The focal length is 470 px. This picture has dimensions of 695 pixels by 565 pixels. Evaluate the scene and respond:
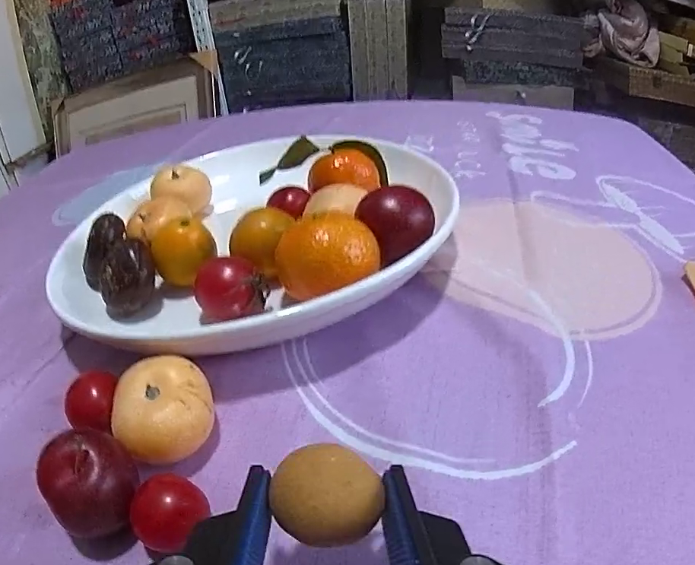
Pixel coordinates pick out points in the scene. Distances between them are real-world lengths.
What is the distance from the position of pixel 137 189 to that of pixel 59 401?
0.197m

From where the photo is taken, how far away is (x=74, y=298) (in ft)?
0.792

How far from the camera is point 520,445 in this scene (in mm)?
162

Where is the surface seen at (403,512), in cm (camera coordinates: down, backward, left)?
(4.8, -9.0, -1.2)

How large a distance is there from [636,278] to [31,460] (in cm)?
34.5

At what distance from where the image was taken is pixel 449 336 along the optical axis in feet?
0.710

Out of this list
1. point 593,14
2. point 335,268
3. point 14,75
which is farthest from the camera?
point 14,75

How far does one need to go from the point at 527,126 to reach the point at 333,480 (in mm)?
531

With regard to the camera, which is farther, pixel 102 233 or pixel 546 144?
pixel 546 144

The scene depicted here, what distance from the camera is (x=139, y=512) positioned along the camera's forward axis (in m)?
0.127

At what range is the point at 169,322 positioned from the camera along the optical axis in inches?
9.16

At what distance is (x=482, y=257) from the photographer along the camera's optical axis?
10.74 inches

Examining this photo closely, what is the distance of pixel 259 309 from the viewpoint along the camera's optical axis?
22.2cm

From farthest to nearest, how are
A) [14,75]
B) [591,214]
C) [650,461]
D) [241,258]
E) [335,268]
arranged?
1. [14,75]
2. [591,214]
3. [241,258]
4. [335,268]
5. [650,461]

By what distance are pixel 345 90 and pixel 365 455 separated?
131.2 centimetres

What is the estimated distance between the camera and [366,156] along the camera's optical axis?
0.305 m

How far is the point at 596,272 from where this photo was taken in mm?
253

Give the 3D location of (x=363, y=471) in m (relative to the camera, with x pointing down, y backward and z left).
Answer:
(0.045, -0.106, -0.004)

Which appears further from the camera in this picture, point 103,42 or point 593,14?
point 103,42

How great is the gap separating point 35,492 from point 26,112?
1658 millimetres

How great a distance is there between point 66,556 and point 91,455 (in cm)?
5.0

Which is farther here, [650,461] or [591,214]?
[591,214]

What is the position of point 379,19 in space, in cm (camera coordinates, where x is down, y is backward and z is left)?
(-75.9, -118.4, -9.6)
